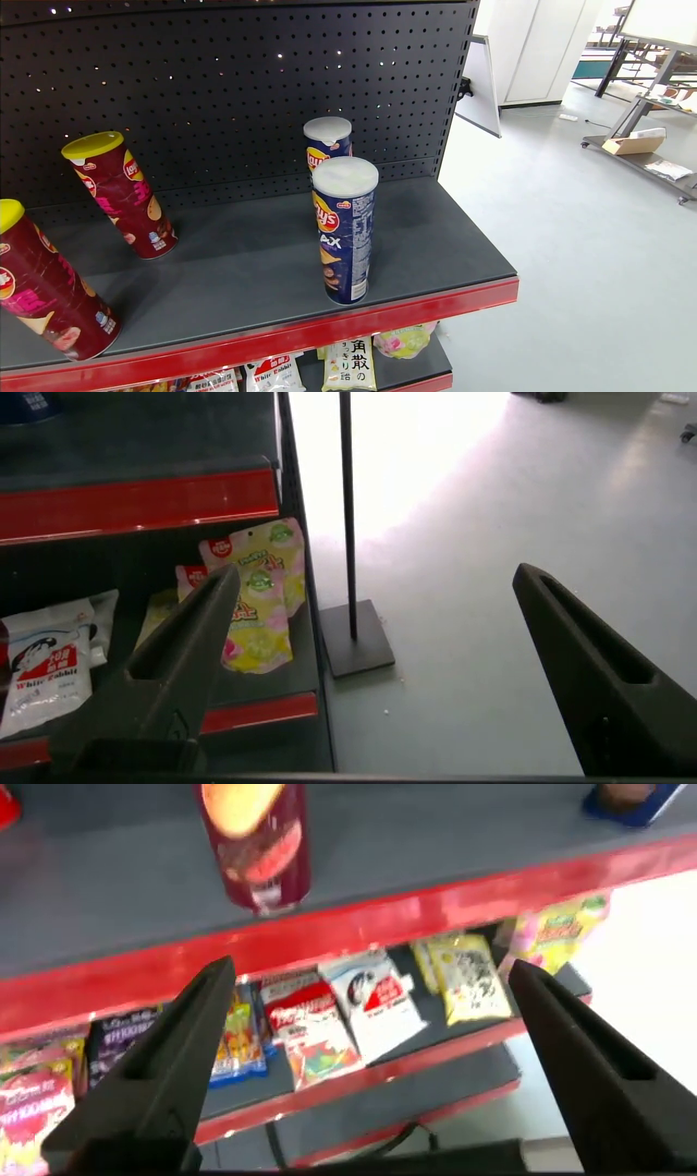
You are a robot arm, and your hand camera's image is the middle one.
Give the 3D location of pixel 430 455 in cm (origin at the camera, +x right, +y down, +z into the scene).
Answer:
(48.4, -73.8, 200.4)

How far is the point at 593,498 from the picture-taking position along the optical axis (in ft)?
5.643

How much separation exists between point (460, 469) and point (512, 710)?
1.317 metres

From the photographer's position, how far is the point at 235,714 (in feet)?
1.968

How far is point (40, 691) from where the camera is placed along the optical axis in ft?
1.923

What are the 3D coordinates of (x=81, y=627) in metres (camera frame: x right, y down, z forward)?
(-0.479, 0.074, 0.644)

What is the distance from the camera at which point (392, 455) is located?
2017mm

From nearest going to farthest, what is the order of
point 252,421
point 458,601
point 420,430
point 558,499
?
point 252,421, point 458,601, point 558,499, point 420,430

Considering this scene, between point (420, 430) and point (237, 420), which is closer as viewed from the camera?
point (237, 420)

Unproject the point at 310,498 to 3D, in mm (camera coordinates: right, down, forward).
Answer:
(-171, -441, 1781)

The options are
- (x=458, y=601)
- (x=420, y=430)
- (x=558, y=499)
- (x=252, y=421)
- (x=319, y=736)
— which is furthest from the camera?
(x=420, y=430)

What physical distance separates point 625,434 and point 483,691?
78.67 inches

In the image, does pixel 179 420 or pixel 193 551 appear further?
pixel 193 551

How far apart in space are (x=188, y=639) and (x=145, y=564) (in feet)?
2.473

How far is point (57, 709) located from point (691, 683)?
5.444ft

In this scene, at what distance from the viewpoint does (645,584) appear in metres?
1.378

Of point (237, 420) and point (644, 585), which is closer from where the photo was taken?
point (237, 420)

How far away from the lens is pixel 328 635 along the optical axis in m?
1.217

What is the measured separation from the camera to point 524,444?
205.5 cm

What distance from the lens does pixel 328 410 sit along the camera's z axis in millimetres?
2368

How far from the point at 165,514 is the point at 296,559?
348 millimetres

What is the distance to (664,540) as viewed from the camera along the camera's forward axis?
1.531 meters

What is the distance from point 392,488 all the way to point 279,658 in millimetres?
1398
